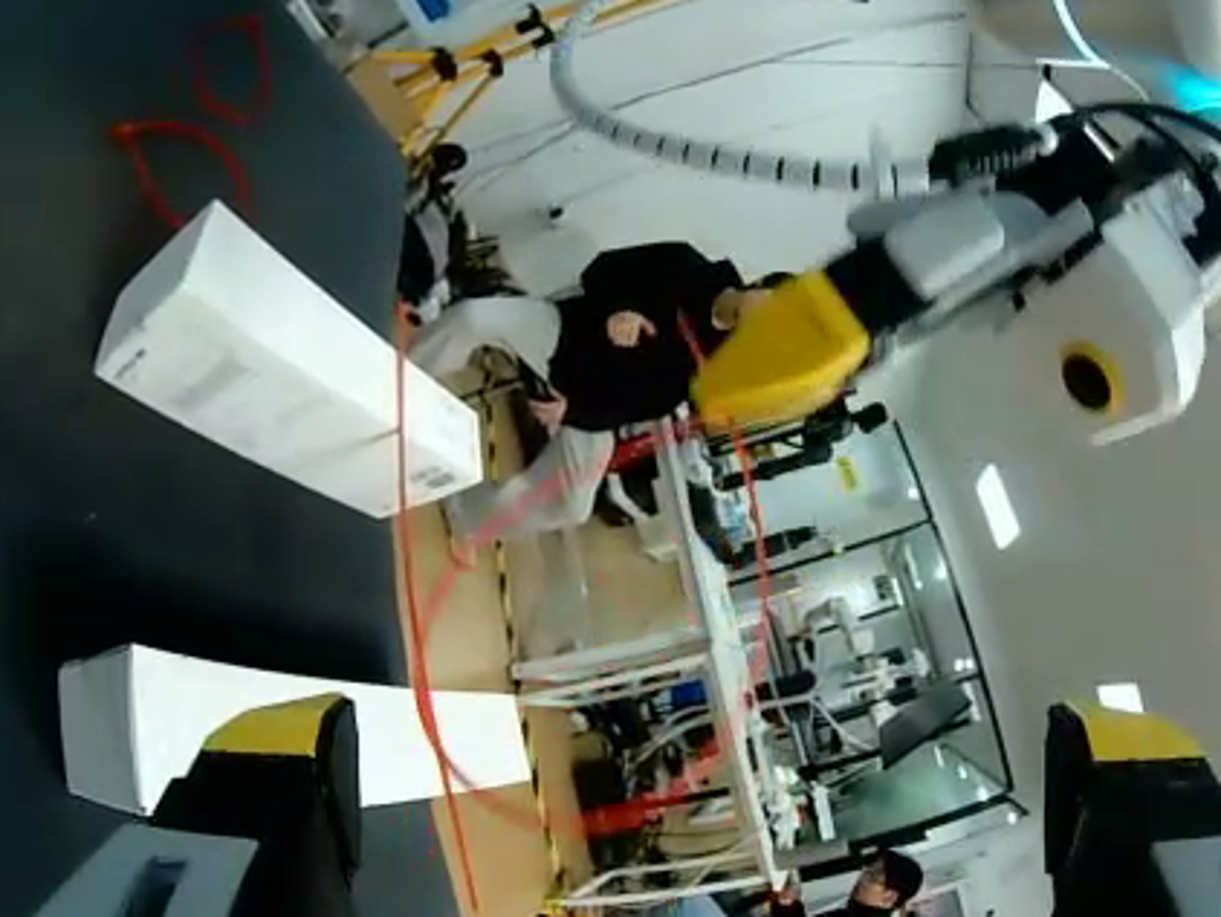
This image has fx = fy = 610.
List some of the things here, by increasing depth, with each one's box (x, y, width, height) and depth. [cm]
- white box: [95, 202, 388, 316], 23.0 cm
- white table: [512, 419, 281, 486], 171.7 cm

